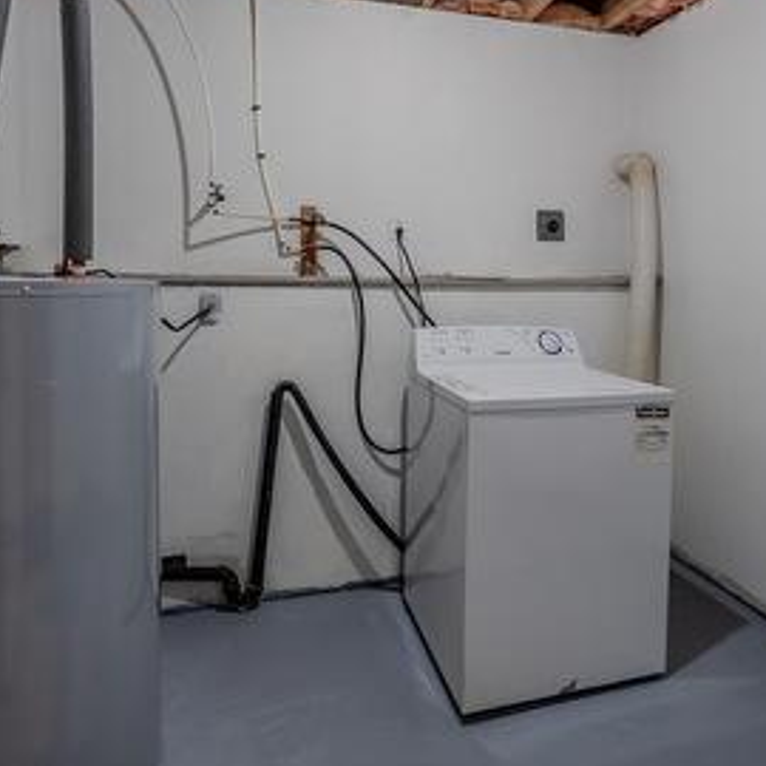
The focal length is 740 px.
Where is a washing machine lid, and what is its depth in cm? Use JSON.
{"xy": [540, 387], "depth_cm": 210.5}
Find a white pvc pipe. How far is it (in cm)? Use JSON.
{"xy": [642, 265], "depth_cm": 278.8}
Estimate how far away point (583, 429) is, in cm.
198.5
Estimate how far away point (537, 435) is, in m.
1.95
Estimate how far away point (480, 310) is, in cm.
270.7
